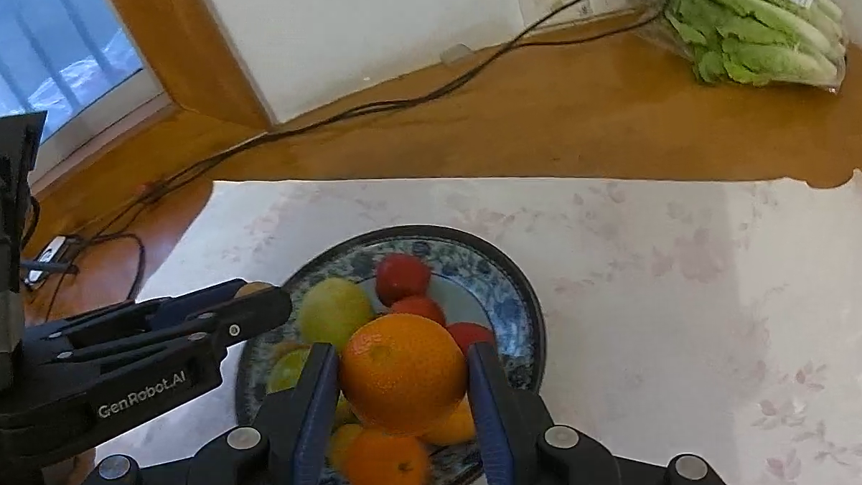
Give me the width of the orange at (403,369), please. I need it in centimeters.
3.2
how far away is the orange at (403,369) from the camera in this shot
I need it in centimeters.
10.8
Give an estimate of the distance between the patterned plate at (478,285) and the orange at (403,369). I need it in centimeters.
14.4
